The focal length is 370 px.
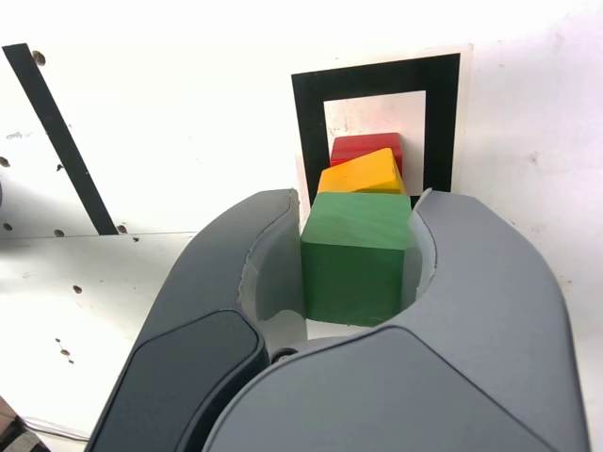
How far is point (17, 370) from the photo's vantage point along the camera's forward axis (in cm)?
46.1

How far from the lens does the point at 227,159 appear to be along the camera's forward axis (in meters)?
0.260

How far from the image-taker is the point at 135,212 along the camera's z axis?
11.76 inches

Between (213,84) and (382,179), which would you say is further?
(213,84)

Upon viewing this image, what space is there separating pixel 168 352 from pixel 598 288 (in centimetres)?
31.8

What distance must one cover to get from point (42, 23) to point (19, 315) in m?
0.318

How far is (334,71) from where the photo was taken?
8.61 inches

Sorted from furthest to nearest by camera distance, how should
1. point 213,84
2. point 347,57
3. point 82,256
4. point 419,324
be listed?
point 82,256 → point 213,84 → point 347,57 → point 419,324

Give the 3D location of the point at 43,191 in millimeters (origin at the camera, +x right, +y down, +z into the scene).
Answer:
(-211, -29, 302)

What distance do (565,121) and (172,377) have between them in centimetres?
24.9

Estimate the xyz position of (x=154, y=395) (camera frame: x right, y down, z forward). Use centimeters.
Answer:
(-2.5, 2.9, 6.2)

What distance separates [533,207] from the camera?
0.244 metres

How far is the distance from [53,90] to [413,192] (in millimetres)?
259

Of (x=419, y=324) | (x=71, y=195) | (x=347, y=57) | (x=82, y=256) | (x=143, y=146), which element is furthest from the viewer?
(x=82, y=256)

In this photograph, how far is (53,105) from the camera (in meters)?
0.259

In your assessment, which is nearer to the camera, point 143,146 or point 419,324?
point 419,324

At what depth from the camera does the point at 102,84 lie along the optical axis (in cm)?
24.5

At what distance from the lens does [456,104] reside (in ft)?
0.716

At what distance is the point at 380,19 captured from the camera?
0.201 m

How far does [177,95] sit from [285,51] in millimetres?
78

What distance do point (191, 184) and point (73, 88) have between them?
0.101 m

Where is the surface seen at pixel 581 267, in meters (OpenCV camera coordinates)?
(0.204, 0.030, 0.262)

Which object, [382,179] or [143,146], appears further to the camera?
[143,146]
